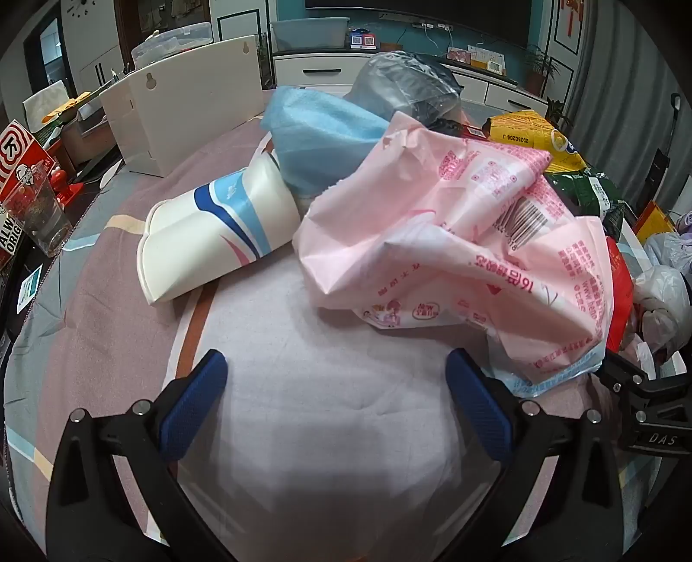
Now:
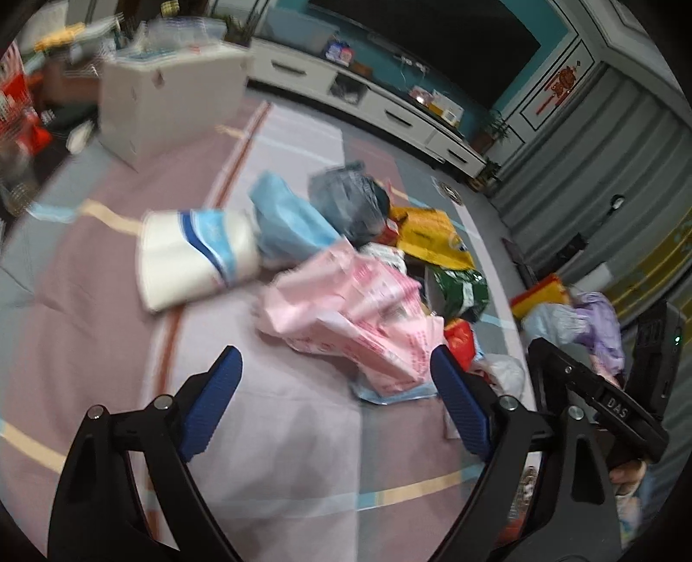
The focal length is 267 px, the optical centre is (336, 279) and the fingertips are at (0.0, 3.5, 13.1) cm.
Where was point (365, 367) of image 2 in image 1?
[500, 334]
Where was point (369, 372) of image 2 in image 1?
[508, 342]
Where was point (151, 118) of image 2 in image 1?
[156, 119]
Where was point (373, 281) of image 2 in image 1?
[472, 164]
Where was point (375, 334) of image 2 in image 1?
[505, 262]
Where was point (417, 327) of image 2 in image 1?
[569, 237]
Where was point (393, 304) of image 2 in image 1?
[519, 202]
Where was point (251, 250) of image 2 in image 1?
[278, 192]
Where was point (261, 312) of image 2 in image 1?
[304, 273]
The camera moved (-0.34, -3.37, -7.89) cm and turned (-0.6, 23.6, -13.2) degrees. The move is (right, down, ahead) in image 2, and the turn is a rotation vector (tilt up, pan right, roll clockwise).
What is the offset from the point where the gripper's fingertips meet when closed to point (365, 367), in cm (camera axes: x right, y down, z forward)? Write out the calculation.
In image 1: (500, 334)
Lens distortion: large, but it mostly cancels out here
Without the rotation = (500, 334) rotated by (0.6, -23.6, 13.2) degrees = (360, 344)
Disparity in y = 344 - 367 = -23 px
Pixels from centre = 344 - 279 = 65 px
Depth = (focal length · move down - pixels from centre · move ahead) / disparity = (267 · (-3.37) - 65 · (-7.89)) / (-23) = (-899.79 - (-512.85)) / (-23) = -386.94 / (-23) = 16.8 cm
Right of the camera ≈ 1.9 cm
Down from the camera ≈ 5.8 cm
From the fingertips = (right, down, depth) - fingertips = (1.9, 5.8, 16.8) - (0.0, 3.5, 13.1) = (1.9, 2.3, 3.7) cm
Between the fingers? no
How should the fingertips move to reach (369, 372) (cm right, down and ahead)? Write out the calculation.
In image 1: (508, 342)
Lens distortion: too large to triangulate
Estimated depth ≈ 17.5 cm
Right of the camera ≈ 2.2 cm
Down from the camera ≈ 6.5 cm
From the fingertips = (right, down, depth) - fingertips = (2.2, 6.5, 17.5) - (0.0, 3.5, 13.1) = (2.2, 3.0, 4.4) cm
Between the fingers? no
